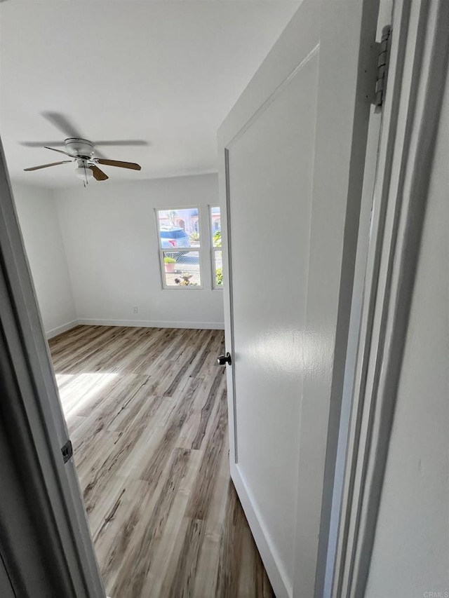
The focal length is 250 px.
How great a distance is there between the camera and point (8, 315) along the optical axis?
580 mm

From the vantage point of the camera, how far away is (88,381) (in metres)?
2.79

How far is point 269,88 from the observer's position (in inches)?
26.6

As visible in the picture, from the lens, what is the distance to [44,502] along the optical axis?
686 mm

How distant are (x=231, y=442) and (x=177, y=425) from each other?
0.77 meters

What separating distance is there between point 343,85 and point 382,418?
0.61 meters

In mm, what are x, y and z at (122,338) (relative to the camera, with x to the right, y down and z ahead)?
(-1637, 641, 3938)

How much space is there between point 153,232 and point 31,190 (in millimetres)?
1876

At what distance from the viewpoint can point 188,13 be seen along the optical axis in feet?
3.26

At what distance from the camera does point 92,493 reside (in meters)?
1.55

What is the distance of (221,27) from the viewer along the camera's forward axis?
42.4 inches

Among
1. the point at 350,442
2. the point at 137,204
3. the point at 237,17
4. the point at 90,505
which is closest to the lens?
the point at 350,442

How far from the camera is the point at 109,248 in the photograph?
416 cm

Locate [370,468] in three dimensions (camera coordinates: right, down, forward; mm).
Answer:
(294, 342, 495)

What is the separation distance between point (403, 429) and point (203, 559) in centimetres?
137

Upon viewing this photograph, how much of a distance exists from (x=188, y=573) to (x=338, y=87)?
1864 mm

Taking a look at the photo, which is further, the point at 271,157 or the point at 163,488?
the point at 163,488

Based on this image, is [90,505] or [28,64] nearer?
[28,64]

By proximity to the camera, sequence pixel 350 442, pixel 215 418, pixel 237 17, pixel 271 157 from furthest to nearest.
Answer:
pixel 215 418, pixel 237 17, pixel 271 157, pixel 350 442

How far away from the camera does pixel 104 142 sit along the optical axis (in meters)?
2.22

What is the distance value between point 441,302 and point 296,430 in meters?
0.56

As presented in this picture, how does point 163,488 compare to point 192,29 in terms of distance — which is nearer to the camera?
point 192,29

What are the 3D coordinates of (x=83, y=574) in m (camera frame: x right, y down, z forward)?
(-0.47, 0.92, 0.82)
